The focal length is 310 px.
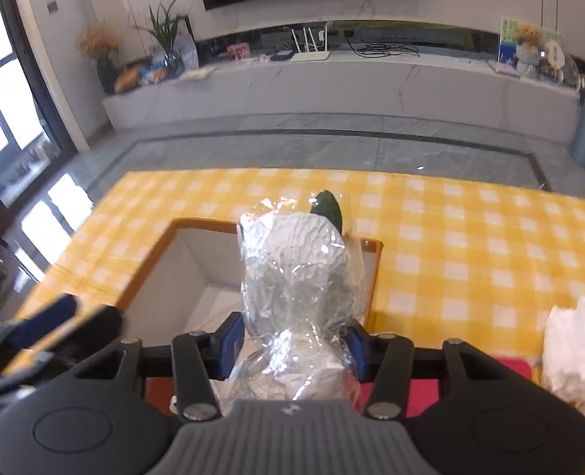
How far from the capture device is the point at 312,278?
9.6 centimetres

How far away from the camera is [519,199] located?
1.273 ft

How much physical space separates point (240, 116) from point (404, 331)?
5.506ft

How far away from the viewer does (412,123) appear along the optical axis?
4.482 ft

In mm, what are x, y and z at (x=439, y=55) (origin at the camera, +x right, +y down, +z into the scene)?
(749, -944, 1281)

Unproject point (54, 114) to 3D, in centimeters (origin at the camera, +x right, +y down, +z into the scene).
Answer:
(-184.2, -96.6, 175.7)

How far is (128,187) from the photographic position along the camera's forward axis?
0.582 m

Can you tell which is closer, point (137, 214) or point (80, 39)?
point (137, 214)

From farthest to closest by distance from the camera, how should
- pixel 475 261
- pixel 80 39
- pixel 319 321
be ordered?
pixel 80 39, pixel 475 261, pixel 319 321

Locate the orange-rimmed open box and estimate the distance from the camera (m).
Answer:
(191, 257), 0.328 m

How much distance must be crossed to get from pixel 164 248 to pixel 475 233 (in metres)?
0.371

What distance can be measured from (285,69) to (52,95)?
5.782 ft

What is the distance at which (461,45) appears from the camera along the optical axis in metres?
1.235

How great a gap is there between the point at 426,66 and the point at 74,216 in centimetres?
190.0

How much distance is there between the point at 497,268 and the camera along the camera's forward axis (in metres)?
0.317

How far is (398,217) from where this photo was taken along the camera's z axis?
403 mm

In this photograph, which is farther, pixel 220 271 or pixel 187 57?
pixel 187 57

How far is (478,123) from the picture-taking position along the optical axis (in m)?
1.280

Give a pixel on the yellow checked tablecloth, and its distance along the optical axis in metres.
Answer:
(465,240), 0.355 metres
